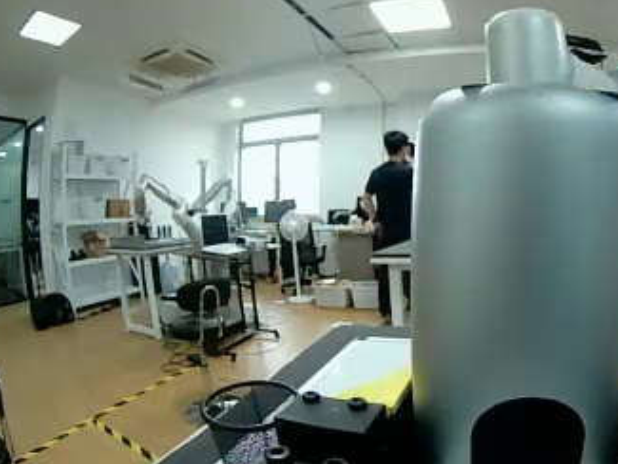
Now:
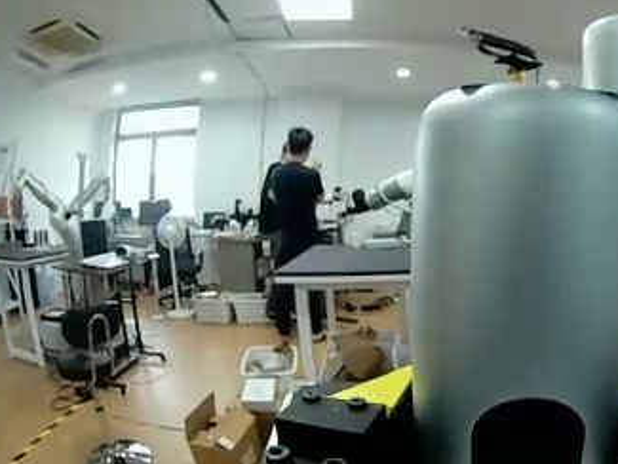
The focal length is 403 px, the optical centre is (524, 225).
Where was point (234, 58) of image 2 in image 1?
[346, 69]
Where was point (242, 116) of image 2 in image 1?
[363, 121]
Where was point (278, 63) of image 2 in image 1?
[389, 72]
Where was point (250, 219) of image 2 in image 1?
[371, 214]
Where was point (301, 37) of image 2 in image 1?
[406, 46]
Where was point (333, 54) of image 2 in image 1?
[441, 60]
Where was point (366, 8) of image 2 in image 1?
[459, 16]
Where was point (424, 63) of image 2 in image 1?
hidden
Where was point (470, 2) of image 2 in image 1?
[560, 2]
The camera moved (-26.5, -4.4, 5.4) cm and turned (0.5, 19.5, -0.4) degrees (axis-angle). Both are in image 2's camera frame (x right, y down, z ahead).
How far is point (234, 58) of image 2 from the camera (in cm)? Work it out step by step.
Match in image 1: (346, 69)
Lens distortion: too large to triangulate
Depth by eye: about 299.6 cm
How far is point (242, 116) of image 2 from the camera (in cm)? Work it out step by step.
Match in image 1: (363, 121)
Lens distortion: too large to triangulate
Depth by eye: about 419.0 cm
